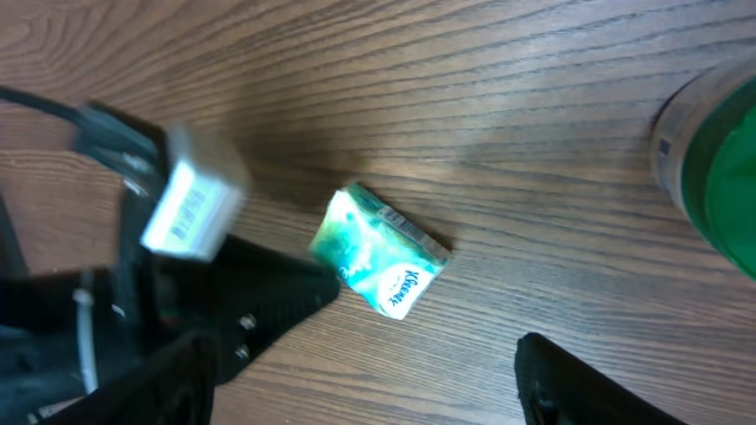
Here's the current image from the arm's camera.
1. Compared with panning right, does panning the camera left carry more or less chance of the green-lidded jar blocking the middle of the view?
(A) less (B) more
(A)
2. If this photo were cropped to just its right half, would most of the green-lidded jar survive the crop?
(A) no (B) yes
(B)
